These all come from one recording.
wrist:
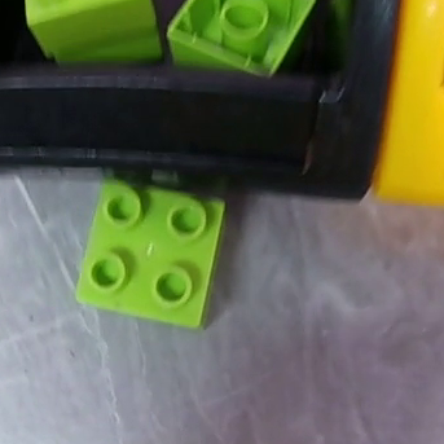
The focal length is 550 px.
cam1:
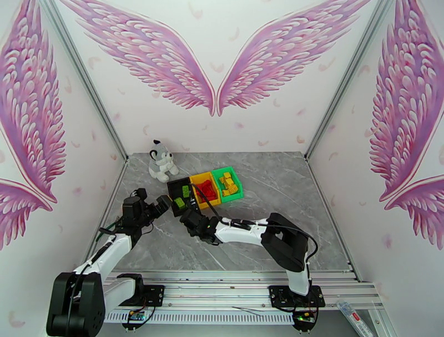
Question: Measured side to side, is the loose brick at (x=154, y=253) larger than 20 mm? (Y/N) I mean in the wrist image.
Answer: Y

